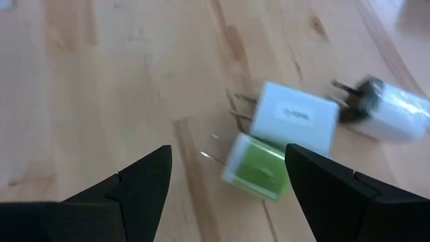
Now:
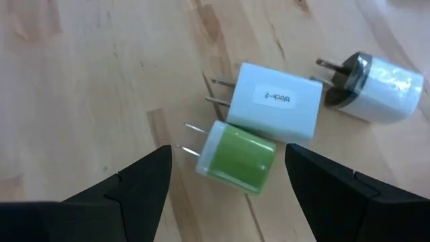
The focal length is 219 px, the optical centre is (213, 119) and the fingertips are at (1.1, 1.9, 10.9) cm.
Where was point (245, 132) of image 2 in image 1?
[267, 144]
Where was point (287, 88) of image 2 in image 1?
[305, 106]
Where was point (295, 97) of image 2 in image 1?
[312, 114]
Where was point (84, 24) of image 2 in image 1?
[118, 37]
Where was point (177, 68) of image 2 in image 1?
[202, 82]
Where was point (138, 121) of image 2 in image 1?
[164, 128]
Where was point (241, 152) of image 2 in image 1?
[263, 162]
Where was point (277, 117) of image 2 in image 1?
[295, 133]
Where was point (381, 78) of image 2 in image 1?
[393, 102]
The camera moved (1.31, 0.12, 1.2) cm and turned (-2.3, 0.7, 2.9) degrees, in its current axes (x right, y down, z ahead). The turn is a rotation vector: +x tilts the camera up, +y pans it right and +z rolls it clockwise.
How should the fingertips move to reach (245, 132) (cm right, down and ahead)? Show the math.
In image 1: (267, 144)
Lens distortion: small
Corrected for the turn = (267, 144) rotated by (2.3, -0.7, -2.9) degrees = (265, 132)
Parallax in x = 265 − 245 = 20 px
Pixels from centre = 265 − 213 = 52 px
Depth = (focal length × move right − pixels from centre × move ahead) / parallax = (219 × 1.31 − 52 × 1.2) / 20 = (286.89 − 62.4) / 20 = 224.49 / 20 = 11.2 cm
Right of the camera = (x − centre x) × depth / focal length = (245 − 213) × 11.2 / 219 = 1.6 cm
Down from the camera = (y − centre y) × depth / focal length = (132 − 119) × 11.2 / 219 = 0.7 cm
Offset = (right, down, depth) − fingertips = (1.6, 0.7, 11.2) − (1.1, 1.9, 10.9) = (0.5, -1.2, 0.3) cm
Between the fingers? maybe
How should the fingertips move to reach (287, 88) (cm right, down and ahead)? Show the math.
In image 1: (305, 106)
Lens distortion: small, but the shift is too small to rely on once the turn is undone
Estimated depth ≈ 11.8 cm
Right of the camera = (x − centre x) × depth / focal length = (287 − 213) × 11.8 / 219 = 4.0 cm
Down from the camera = (y − centre y) × depth / focal length = (88 − 119) × 11.8 / 219 = -1.7 cm
Offset = (right, down, depth) − fingertips = (4.0, -1.7, 11.8) − (1.1, 1.9, 10.9) = (2.9, -3.6, 0.9) cm
Between the fingers? no
